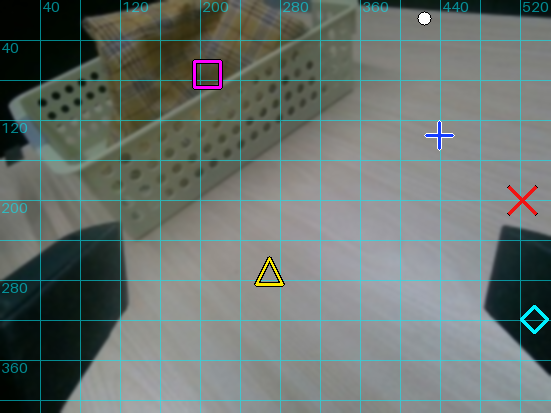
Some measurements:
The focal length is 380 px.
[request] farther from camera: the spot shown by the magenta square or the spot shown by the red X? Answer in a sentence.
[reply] That would be the spot shown by the magenta square.
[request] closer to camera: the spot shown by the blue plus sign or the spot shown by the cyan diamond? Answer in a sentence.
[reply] It's the spot shown by the cyan diamond.
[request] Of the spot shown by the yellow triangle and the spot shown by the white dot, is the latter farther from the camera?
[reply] yep
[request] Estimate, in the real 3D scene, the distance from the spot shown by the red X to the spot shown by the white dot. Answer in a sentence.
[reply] They're about 34.4 cm apart.
